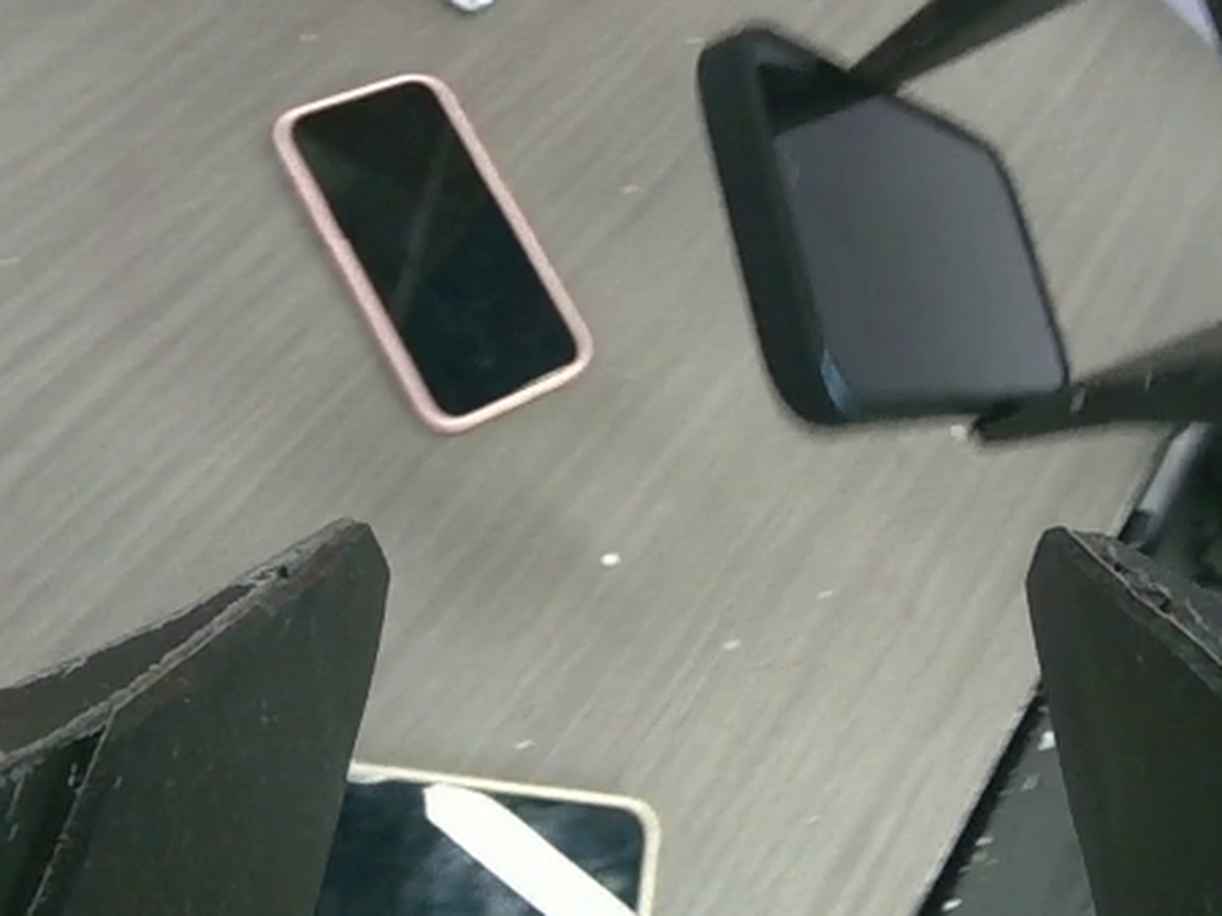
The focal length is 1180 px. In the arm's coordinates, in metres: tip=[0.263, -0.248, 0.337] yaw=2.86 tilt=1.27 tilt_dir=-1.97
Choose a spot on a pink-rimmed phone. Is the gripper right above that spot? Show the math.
Pink-rimmed phone: at (429, 250)
Spot straight below the gripper: (421, 752)
Error right in the picture ≈ -0.017 m
Error up in the picture ≈ 0.199 m
Picture right, in the arm's axes = (cos(yaw), sin(yaw)) = (cos(2.86), sin(2.86)) = (-0.961, 0.278)
Picture up, in the arm's axes = (-sin(yaw), cos(yaw)) = (-0.278, -0.961)
Move = error right * picture right + error up * picture up = -0.017 * (-0.961, 0.278) + 0.199 * (-0.278, -0.961) = (-0.039, -0.196) m
Target = tip + move = (0.263, -0.248) + (-0.039, -0.196) = (0.224, -0.444) m
Length of the move = sqrt((-0.039)^2 + (-0.196)^2) = 0.200 m
Lined up (within 0.02 m)? 0.200 >= 0.02, so no
